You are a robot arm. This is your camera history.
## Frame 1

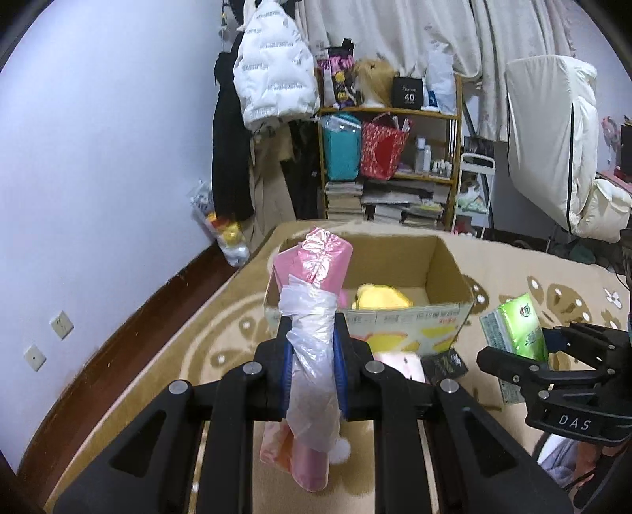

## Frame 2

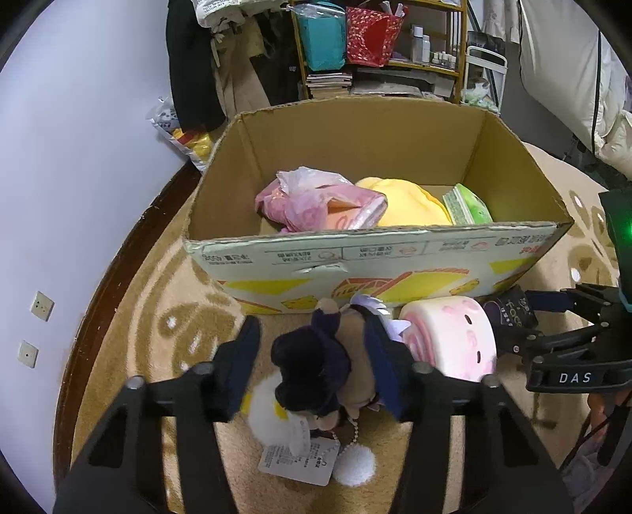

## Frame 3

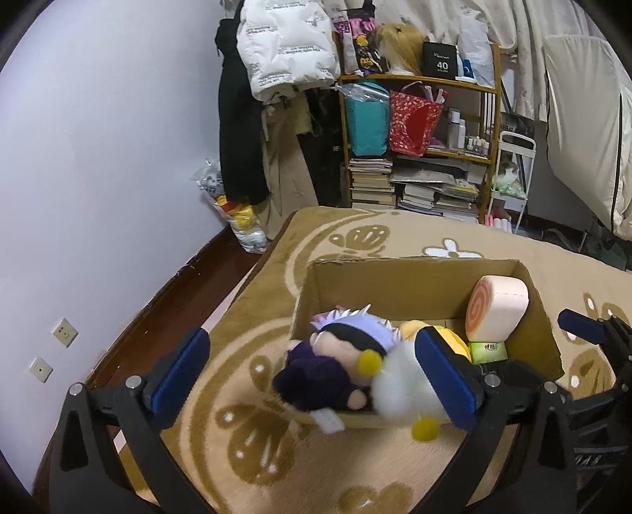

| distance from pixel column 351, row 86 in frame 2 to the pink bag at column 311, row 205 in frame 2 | 103.0 cm |
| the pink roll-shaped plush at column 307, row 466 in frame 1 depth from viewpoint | 8.7 cm |
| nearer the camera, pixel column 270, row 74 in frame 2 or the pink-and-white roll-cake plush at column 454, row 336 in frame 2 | the pink-and-white roll-cake plush at column 454, row 336 in frame 2 |
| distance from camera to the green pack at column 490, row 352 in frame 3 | 20.6 cm |
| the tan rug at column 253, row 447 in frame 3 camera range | 20.5 cm |
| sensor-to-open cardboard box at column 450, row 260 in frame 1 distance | 30.0 cm |
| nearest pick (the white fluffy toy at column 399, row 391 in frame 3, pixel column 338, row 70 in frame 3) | the white fluffy toy at column 399, row 391 in frame 3 |
